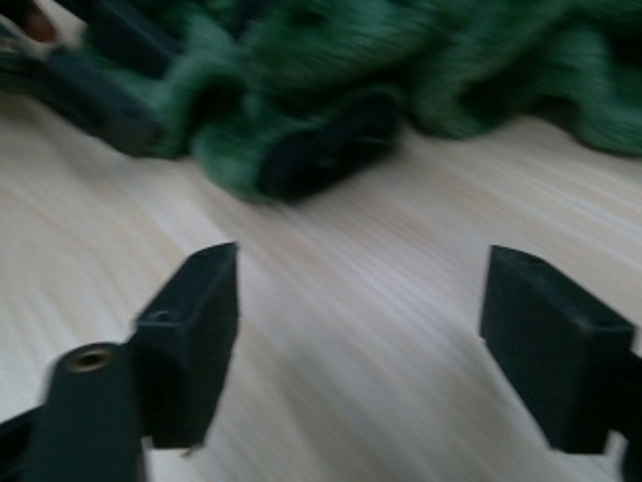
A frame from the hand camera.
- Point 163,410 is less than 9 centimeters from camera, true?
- Yes
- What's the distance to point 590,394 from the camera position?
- 6.6 centimeters
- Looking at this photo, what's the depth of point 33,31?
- 18.3 centimeters
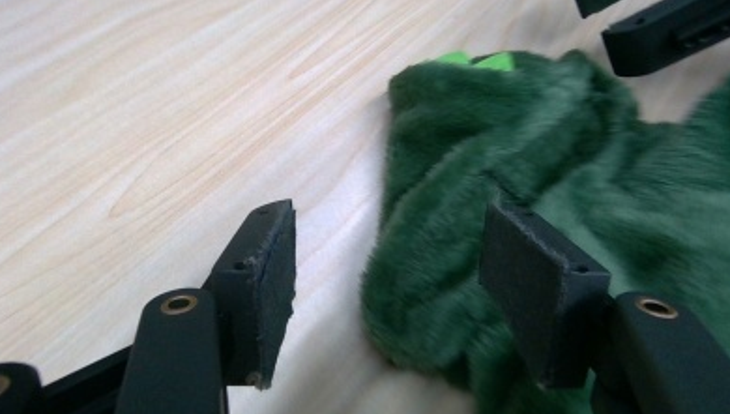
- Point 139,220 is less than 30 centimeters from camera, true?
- Yes
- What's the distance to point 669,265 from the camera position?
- 9.9 centimeters
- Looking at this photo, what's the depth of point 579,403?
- 8.5 centimeters
